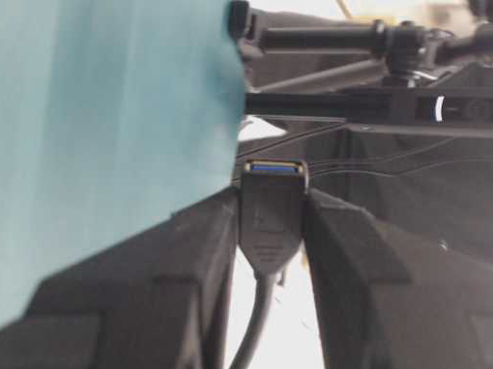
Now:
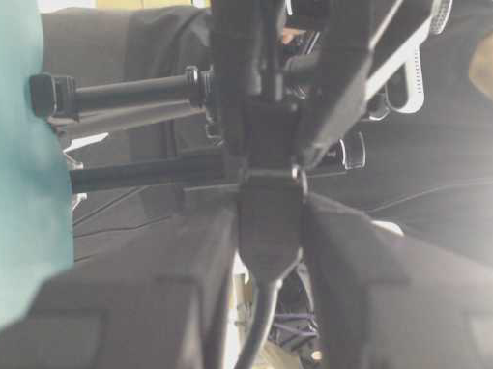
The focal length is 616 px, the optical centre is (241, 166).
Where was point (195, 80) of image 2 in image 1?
[380, 33]
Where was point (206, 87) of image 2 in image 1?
[389, 40]
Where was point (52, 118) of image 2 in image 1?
[242, 43]
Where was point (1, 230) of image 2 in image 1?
[177, 111]
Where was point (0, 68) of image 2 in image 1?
out of view
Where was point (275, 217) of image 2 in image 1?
moved
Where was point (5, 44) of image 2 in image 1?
out of view
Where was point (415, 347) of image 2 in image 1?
on the gripper
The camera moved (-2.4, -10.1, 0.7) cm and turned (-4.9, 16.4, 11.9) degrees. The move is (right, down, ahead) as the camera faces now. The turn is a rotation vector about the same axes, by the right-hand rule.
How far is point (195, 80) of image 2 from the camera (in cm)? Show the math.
Match in image 1: (380, 33)
Lens distortion: small
With the camera's turn undone = (380, 33) rotated by (4.9, -16.4, -11.9) degrees = (168, -28)
Disparity in y = -28 - 80 = -108 px
Pixels from centre = -28 - 166 = -194 px
Depth = (focal length · move down - pixels from centre · move ahead) / disparity = (616 · (-10.1) - (-194) · 0.7) / (-108) = (-6221.6 - (-135.8)) / (-108) = -6085.8 / (-108) = 56.4 cm
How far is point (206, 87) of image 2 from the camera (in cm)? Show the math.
Match in image 1: (389, 40)
Lens distortion: small
With the camera's turn undone = (389, 40) rotated by (4.9, -16.4, -11.9) degrees = (178, -23)
Disparity in y = -23 - 87 = -110 px
Pixels from centre = -23 - 166 = -189 px
Depth = (focal length · move down - pixels from centre · move ahead) / disparity = (616 · (-10.1) - (-189) · 0.7) / (-110) = (-6221.6 - (-132.3)) / (-110) = -6089.3 / (-110) = 55.4 cm
